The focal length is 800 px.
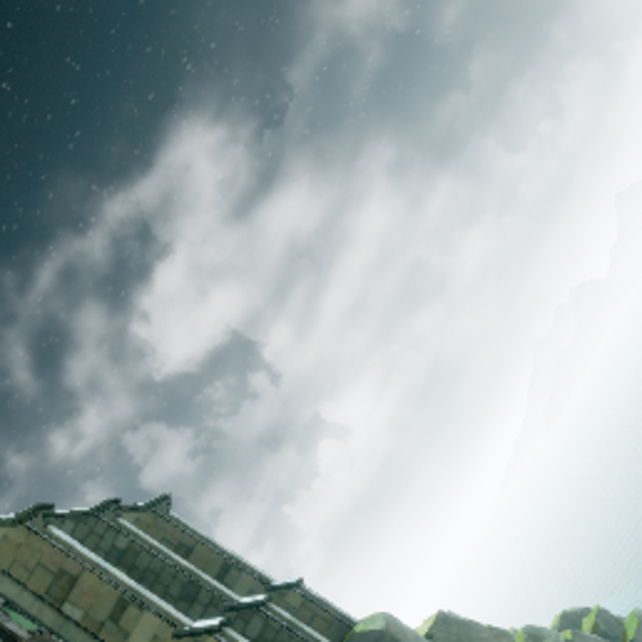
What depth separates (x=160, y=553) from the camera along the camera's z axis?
26106 millimetres

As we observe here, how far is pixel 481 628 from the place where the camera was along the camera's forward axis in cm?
2911

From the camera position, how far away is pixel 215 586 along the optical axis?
25544 millimetres

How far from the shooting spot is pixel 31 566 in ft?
73.5

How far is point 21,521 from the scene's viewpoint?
892 inches

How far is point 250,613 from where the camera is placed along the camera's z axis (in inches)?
983

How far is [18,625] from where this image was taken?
28.1 meters

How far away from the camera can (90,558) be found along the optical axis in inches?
874

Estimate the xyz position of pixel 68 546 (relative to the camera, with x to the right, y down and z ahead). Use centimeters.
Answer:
(-715, 651, 2237)

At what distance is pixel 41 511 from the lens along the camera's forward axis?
2266 centimetres
